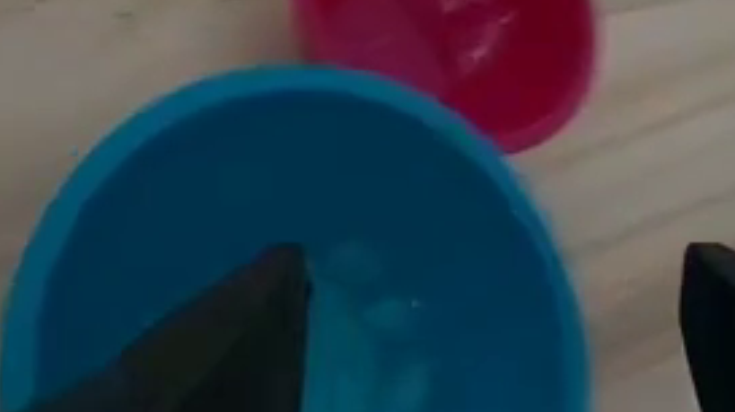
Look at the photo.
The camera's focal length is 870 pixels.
Please report the distance between the lens and point x=281, y=152. Roughly 25.2 cm
What's the camera depth reading for point x=450, y=246? Roughly 27.2 cm
In the actual world, point x=308, y=68 is how far from point x=138, y=90? Roughly 7.3 cm
Between point x=138, y=90 and point x=714, y=230, which is at greater depth? Point x=714, y=230
Please tell me the depth of point x=203, y=39 as seen from the camera. Roughly 29.8 cm
